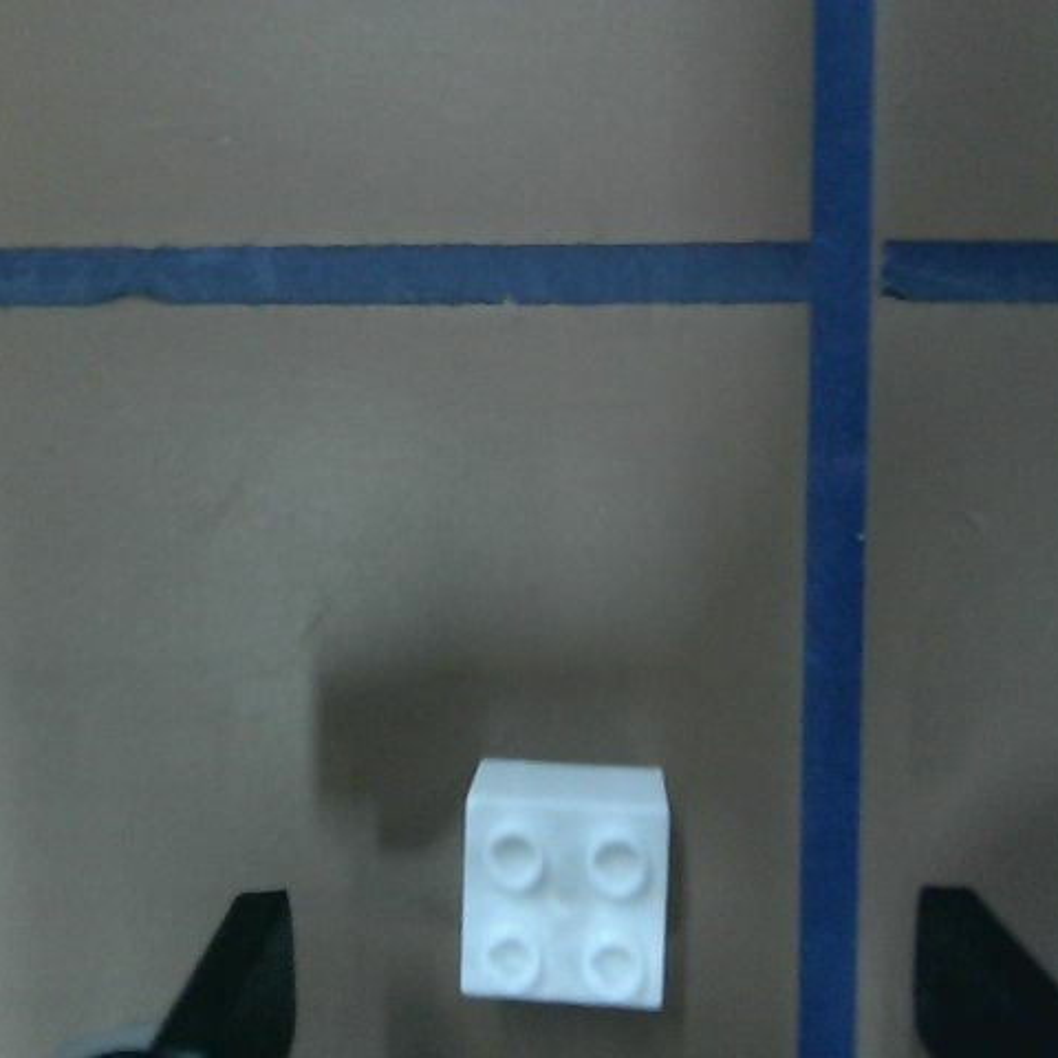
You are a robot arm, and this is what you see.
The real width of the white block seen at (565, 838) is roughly 30mm.
